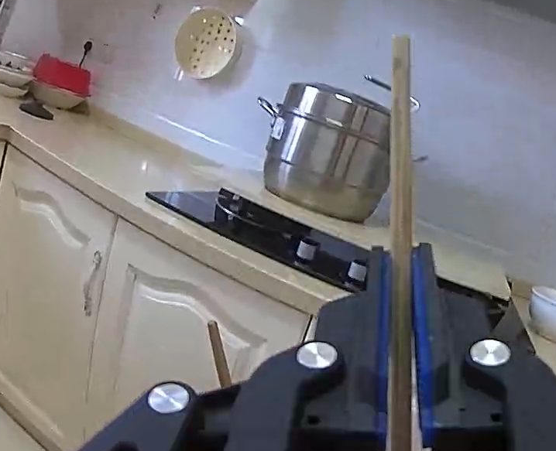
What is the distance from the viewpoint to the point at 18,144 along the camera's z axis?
94.9cm

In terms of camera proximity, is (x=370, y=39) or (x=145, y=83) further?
(x=145, y=83)

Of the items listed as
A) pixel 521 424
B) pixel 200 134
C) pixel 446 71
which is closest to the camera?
pixel 521 424

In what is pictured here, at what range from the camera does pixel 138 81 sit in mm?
1495

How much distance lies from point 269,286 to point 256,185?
30.7 centimetres

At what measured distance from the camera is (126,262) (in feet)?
2.755

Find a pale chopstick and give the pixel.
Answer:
(401,133)

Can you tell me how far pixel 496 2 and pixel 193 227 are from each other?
0.945 metres

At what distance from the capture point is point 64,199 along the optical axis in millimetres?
894

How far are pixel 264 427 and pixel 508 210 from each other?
3.832 ft

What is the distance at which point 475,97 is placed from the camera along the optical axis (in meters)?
1.096

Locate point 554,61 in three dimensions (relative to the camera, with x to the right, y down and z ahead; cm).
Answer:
(69.5, -40.7, 100.6)

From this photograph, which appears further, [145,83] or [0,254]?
[145,83]

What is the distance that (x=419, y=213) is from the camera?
1.175 meters

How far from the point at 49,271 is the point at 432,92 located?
1.014 metres

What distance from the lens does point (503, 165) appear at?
108.2 cm

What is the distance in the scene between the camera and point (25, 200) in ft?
3.111

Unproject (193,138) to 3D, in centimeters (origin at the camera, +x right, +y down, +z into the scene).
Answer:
(-26.2, -25.3, 142.0)
